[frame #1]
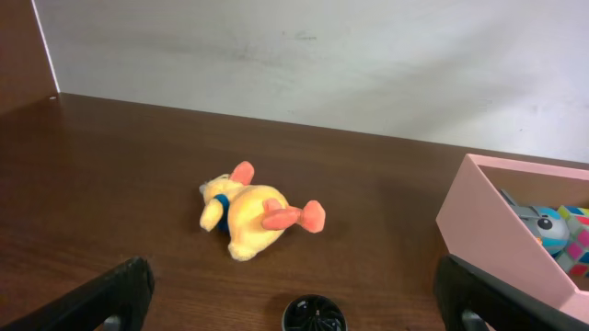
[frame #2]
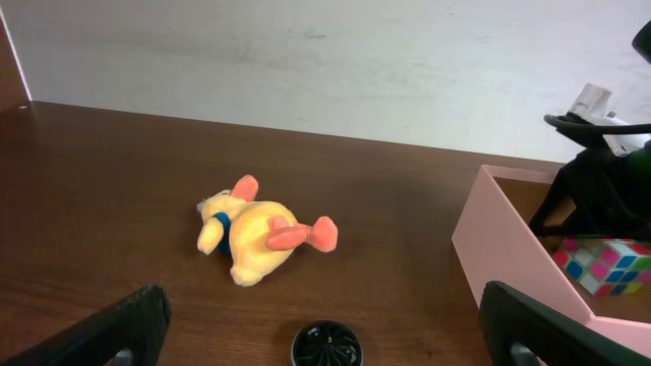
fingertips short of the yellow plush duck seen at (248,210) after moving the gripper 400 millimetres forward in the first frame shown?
No.
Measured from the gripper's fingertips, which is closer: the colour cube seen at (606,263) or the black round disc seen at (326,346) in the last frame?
The black round disc.
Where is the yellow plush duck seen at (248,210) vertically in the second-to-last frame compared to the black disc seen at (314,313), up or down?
Up.
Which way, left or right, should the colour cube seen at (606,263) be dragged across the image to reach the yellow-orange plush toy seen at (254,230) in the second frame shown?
Left.
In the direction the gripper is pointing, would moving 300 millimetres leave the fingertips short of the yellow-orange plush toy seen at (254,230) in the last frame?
No.
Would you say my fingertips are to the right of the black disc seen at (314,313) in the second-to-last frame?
No.
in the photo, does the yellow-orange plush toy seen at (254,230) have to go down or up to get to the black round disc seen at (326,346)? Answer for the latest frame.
Down.
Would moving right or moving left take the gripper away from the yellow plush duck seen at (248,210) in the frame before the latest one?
Right.
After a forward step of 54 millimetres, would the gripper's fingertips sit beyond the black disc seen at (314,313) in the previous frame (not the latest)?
No.
